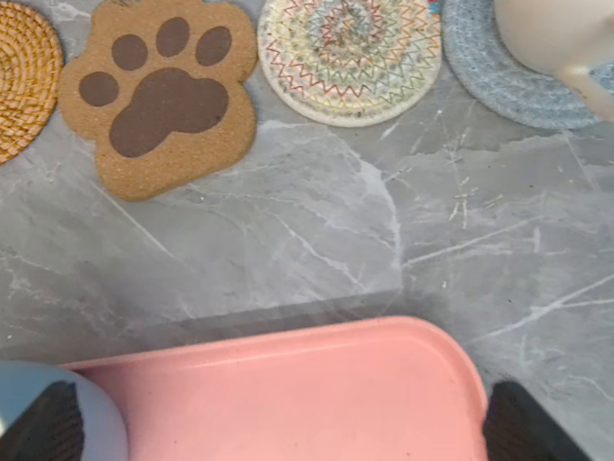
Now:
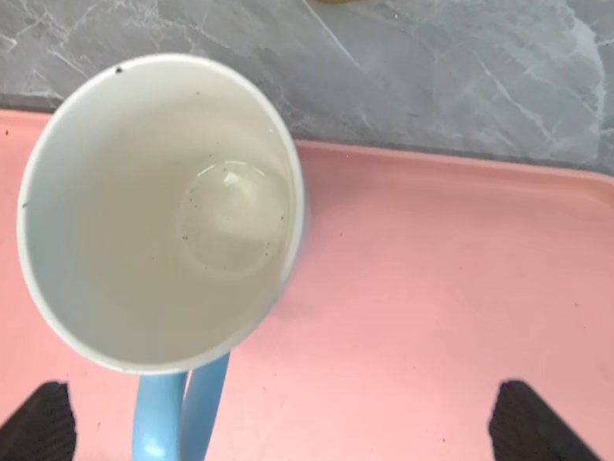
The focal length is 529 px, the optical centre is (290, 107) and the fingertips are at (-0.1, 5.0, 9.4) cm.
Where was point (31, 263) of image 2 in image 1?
out of view
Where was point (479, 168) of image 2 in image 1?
[292, 338]
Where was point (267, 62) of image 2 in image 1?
[87, 275]
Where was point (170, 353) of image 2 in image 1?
out of view
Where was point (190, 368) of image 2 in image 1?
out of view
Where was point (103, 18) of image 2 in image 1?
out of view
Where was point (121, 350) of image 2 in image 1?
out of view
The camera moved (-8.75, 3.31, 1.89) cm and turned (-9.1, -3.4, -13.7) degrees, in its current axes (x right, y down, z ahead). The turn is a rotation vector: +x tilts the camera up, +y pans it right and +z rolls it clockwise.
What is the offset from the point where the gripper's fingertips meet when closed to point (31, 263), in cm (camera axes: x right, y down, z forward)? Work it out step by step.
Same point in image 1: out of view, so can't triangulate
Depth by eye ≈ 14.8 cm
Right of the camera ≈ -7.3 cm
Down from the camera ≈ 4.1 cm
Offset = (right, down, depth) - fingertips = (-7.3, 4.1, 14.8) - (-0.1, 5.0, 9.4) = (-7.2, -0.9, 5.4) cm
If I closed now, would that point be between the fingertips? no
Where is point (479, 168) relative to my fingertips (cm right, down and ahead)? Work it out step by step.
Same point in image 1: (292, 338)
Lens distortion: small
With the camera's turn undone = (292, 338) rotated by (9.1, 3.4, 13.7) degrees = (280, 242)
Parallax in x = 280 - 479 = -199 px
Pixels from centre = 280 - 290 = -10 px
Depth = (focal length × move right - pixels from centre × move ahead) / parallax = (529 × (-8.75) - (-10) × 1.89) / (-199) = (-4628.75 - (-18.9)) / (-199) = -4609.85 / (-199) = 23.2 cm
Right of the camera ≈ 8.3 cm
Down from the camera ≈ 2.5 cm
Offset = (right, down, depth) - fingertips = (8.3, 2.5, 23.2) - (-0.1, 5.0, 9.4) = (8.4, -2.5, 13.8) cm
If I closed now, would that point be between the fingertips? no
